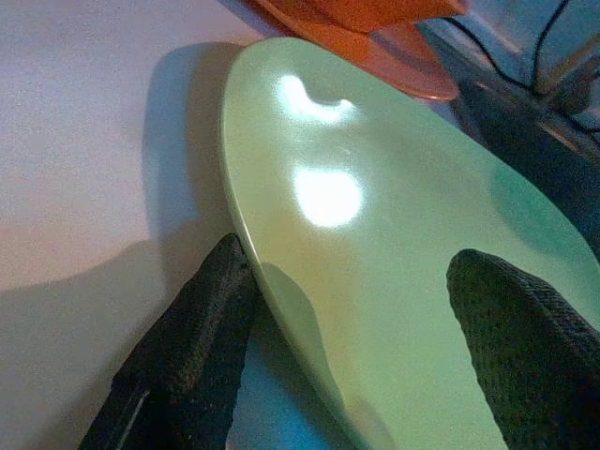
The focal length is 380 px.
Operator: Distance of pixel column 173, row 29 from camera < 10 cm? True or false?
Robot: false
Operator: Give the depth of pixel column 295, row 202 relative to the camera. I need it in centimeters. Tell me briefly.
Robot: 12.9 cm or so.
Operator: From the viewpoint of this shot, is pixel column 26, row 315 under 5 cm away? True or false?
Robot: false
